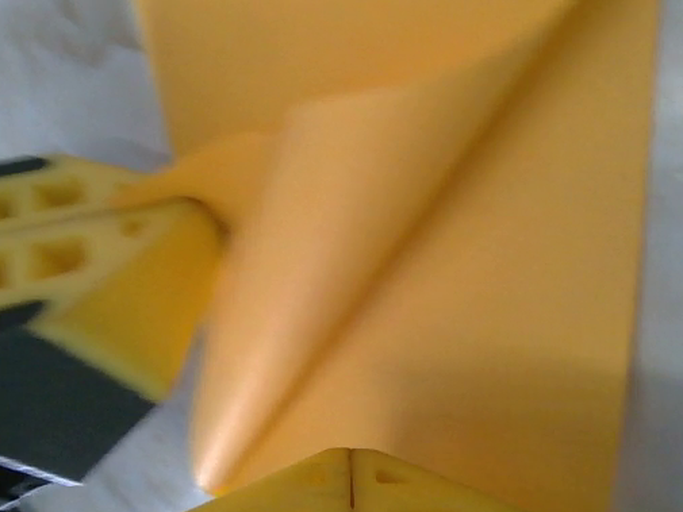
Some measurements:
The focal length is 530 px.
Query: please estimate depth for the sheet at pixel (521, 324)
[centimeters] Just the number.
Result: 7.8
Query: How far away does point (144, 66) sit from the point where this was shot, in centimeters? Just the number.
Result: 12.4
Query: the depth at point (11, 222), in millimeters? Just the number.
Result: 104
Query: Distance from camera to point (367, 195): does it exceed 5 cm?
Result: yes
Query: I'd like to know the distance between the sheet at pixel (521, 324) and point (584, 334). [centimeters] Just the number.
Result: 0.9
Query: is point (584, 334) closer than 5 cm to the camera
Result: no
